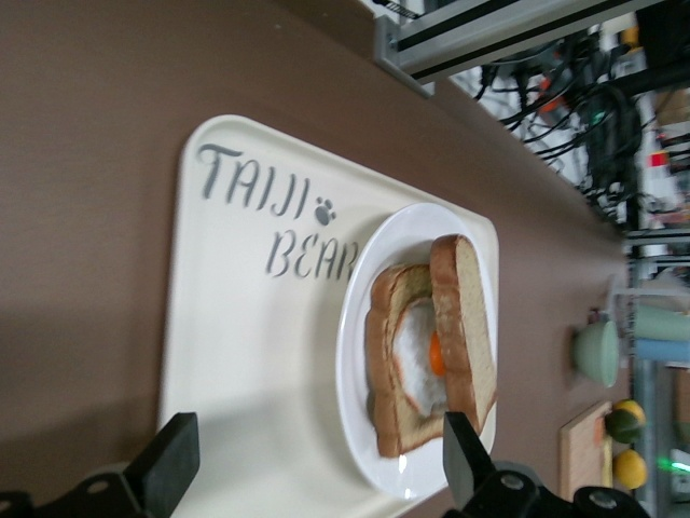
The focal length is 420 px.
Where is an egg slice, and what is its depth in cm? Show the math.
Position in the image: (416, 356)
Endpoints: (409, 306), (426, 416)
Size in the image = √((426 - 409)² + (416 - 306)²) = 111 px
Physical size ≈ 8.3 cm
Depth = focal length × physical size / size in the image = 420 × 8.3 / 111 = 31.4 cm
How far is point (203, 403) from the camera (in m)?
0.218
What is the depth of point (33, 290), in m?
0.167
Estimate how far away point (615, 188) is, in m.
1.037
